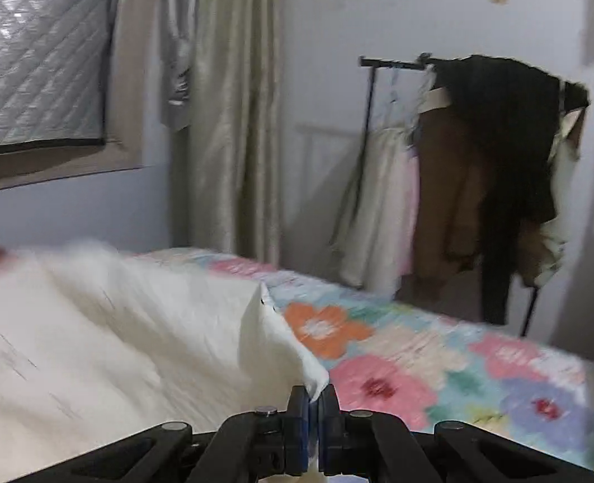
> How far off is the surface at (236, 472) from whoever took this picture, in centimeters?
That's 6.6 cm.
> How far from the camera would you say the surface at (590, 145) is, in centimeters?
Roughly 101.4 cm from the viewpoint.
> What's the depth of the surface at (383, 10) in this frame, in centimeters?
Approximately 125.8 cm.
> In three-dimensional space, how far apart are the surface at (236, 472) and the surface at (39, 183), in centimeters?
Straight line: 122.0 cm.
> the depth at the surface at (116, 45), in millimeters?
Approximately 1120 mm.
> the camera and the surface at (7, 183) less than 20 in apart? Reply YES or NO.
NO
